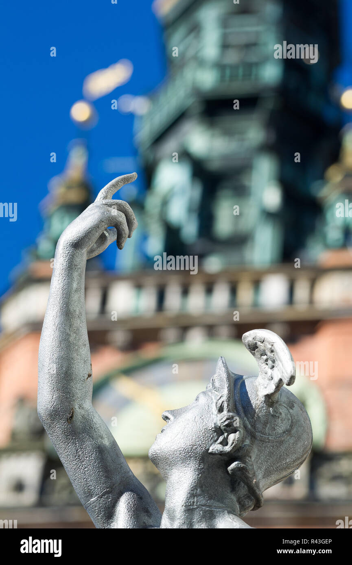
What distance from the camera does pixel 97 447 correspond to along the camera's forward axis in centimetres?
388

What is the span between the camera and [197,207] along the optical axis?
25.1m

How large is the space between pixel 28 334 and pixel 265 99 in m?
9.08

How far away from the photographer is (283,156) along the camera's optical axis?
26.1 metres

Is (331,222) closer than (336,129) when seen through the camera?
Yes

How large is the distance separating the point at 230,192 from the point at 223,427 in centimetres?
2213

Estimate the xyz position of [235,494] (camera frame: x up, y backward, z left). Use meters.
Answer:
(-0.69, -3.70, -0.19)

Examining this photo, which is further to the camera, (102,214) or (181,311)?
(181,311)

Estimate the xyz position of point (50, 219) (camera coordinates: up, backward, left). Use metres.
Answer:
(1.36, -24.44, 2.70)

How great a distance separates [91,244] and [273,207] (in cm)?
2056

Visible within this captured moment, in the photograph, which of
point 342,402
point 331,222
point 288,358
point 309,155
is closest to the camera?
point 288,358

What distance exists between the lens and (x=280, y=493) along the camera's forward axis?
59.2 ft

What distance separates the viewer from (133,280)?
21.7m

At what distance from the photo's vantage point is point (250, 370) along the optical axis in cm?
1905

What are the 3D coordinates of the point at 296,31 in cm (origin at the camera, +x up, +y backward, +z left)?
(643, -2911, -307)

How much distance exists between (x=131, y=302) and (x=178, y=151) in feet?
21.6

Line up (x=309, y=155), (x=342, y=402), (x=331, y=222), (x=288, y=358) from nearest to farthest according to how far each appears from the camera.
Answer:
(x=288, y=358), (x=342, y=402), (x=331, y=222), (x=309, y=155)

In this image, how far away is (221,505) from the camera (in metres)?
3.65

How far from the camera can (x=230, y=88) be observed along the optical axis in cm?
2719

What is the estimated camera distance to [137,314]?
69.6ft

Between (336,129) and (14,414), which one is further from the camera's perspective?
(336,129)

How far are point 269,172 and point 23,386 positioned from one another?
7928 millimetres

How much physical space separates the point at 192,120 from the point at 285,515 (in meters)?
12.4
